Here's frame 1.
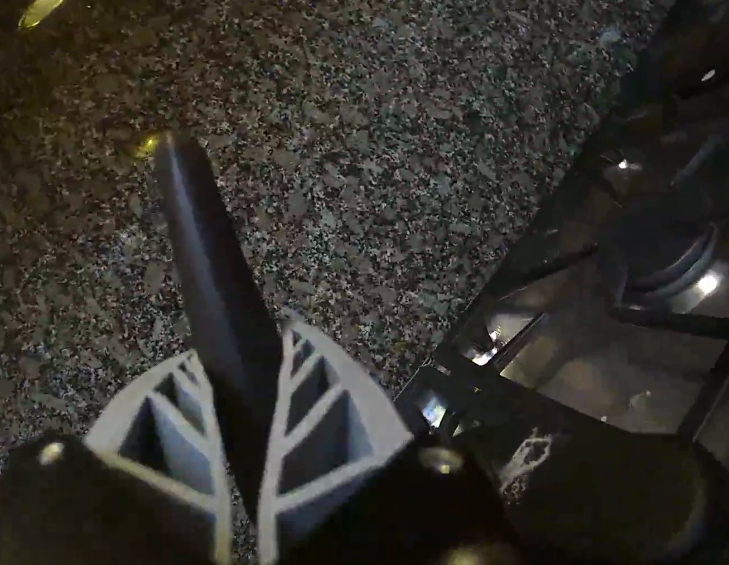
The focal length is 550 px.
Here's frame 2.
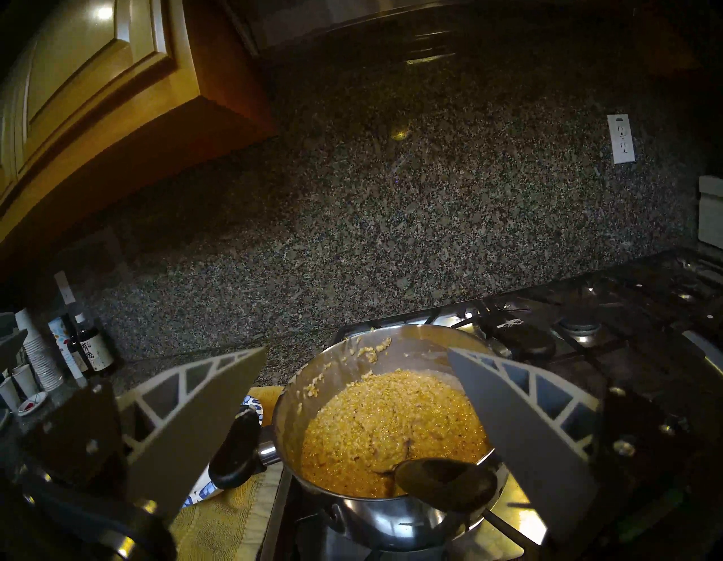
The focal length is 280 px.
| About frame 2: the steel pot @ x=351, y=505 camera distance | 5.5 in. |
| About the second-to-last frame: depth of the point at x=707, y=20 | 18.1 in. |
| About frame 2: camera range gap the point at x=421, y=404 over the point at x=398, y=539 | 4.7 in. |
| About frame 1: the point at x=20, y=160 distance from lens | 16.0 in. |
